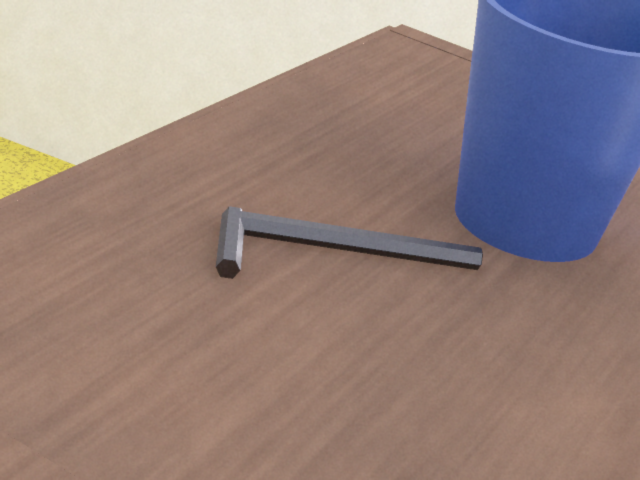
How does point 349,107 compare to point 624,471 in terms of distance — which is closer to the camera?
point 624,471

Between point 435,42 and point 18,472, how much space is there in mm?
336

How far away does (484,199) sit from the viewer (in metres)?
0.379

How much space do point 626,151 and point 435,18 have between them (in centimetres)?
249.8

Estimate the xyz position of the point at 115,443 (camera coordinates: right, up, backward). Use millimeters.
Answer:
(-47, -47, -272)

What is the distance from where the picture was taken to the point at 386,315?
338 millimetres

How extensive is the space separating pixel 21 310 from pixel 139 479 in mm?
69

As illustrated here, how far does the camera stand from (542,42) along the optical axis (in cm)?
34.0

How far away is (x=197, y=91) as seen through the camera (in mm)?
3141

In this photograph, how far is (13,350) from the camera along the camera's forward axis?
0.294 metres

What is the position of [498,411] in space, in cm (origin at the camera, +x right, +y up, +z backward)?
(4.6, -4.5, -30.9)

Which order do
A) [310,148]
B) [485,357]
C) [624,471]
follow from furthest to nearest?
[310,148] > [485,357] > [624,471]

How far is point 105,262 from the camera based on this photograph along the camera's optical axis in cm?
33.5

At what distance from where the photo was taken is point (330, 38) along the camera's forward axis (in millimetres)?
2928

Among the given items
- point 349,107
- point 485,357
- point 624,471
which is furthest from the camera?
point 349,107

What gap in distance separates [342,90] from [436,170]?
0.220 feet

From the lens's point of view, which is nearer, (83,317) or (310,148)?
(83,317)

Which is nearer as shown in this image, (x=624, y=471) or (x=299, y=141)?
(x=624, y=471)

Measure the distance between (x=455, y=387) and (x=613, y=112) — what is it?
9.7 centimetres

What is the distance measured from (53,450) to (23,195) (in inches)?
4.51

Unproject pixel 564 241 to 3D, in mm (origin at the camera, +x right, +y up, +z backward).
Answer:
(78, 0, -378)

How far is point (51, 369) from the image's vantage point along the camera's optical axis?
290 mm

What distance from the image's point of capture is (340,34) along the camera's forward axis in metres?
2.913
